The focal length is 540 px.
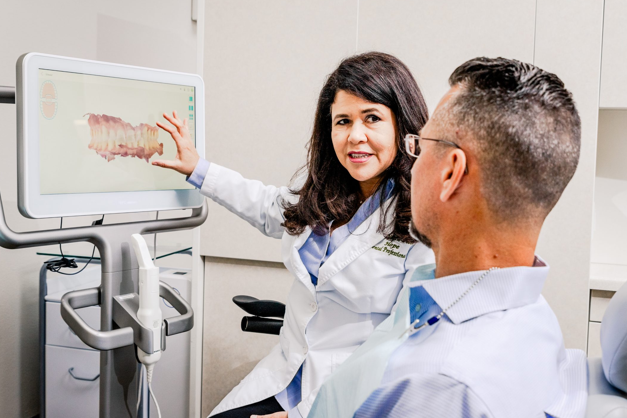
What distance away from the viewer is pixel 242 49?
2047 mm

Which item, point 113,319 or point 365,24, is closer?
point 113,319

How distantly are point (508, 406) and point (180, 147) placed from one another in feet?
3.53

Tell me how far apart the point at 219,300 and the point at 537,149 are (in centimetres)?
166

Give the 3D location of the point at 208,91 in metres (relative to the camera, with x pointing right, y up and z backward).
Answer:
(-0.41, 0.46, -2.10)

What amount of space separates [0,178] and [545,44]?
80.3 inches

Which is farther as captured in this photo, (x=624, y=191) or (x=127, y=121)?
(x=624, y=191)

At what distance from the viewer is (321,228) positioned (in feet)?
4.54

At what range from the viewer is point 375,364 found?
71cm

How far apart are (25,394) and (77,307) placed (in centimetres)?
121

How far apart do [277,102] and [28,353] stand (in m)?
1.46

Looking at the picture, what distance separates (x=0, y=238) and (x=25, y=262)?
3.75 ft

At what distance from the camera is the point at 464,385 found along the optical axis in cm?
59

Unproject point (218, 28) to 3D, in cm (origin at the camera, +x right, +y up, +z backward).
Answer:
(-37, 70, -206)

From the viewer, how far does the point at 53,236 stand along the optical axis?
1.23 metres

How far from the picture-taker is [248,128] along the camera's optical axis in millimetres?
2061

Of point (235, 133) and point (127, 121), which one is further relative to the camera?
point (235, 133)

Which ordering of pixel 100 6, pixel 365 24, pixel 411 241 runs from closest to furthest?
pixel 411 241, pixel 365 24, pixel 100 6

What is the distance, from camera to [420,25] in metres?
1.90

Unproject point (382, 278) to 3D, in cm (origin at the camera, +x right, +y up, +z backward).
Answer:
(16, -17, -128)

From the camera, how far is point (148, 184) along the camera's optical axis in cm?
140

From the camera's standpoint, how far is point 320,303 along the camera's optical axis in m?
1.35

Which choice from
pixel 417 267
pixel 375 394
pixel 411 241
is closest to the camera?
pixel 375 394
